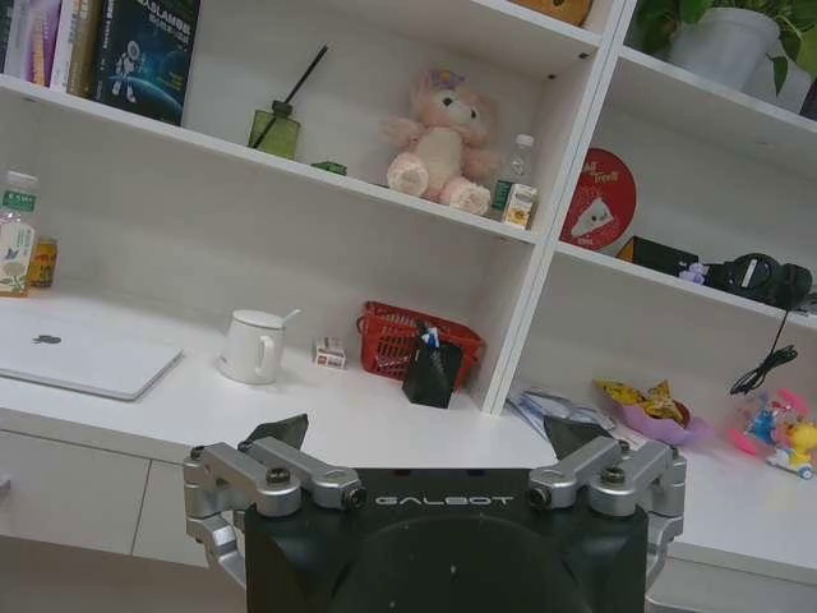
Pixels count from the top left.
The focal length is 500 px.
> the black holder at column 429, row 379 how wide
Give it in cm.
8.7cm
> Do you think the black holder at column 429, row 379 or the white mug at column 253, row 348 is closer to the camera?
The white mug
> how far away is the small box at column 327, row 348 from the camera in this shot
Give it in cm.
99.9cm
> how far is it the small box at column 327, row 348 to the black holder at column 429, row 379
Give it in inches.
9.2in
